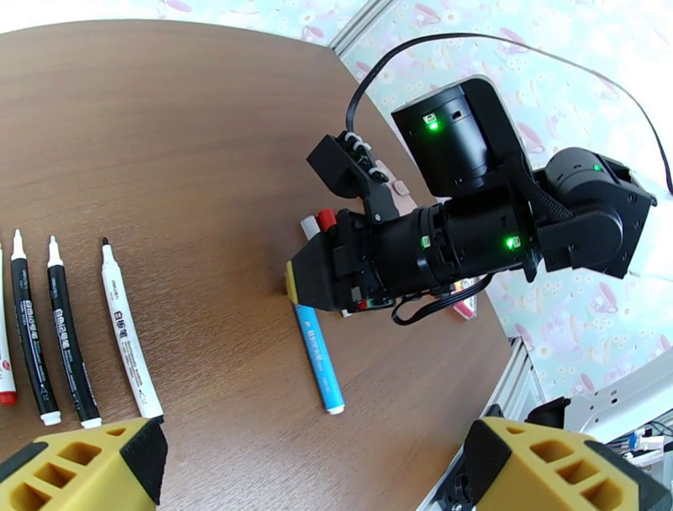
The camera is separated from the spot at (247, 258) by 31.0 centimeters.
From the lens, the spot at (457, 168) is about 18.1 centimeters away.
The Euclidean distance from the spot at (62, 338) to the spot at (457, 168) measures 26.1 centimeters.
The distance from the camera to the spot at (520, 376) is 53.7 centimeters.
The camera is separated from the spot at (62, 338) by 17.7 centimeters.
